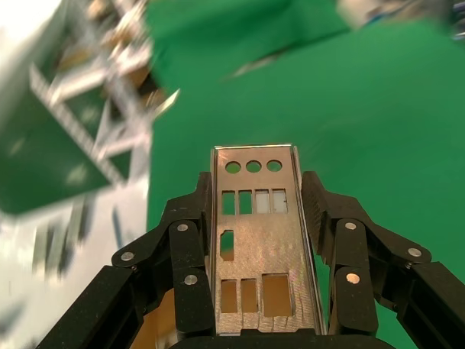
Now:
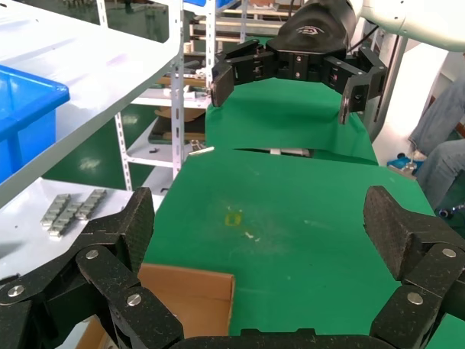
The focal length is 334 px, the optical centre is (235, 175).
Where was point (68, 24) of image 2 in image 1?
out of view
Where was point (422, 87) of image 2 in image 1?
out of view
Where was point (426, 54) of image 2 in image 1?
out of view
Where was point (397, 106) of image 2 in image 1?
out of view
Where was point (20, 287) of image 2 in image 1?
on the gripper
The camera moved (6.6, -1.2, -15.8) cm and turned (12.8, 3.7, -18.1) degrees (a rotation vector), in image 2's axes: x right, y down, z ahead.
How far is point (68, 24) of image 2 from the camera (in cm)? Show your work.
Same point in image 1: out of view, so can't triangulate
Estimated depth ~ 73.6 cm
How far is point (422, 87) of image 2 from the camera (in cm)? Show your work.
Same point in image 1: out of view, so can't triangulate
Estimated depth ~ 164.7 cm
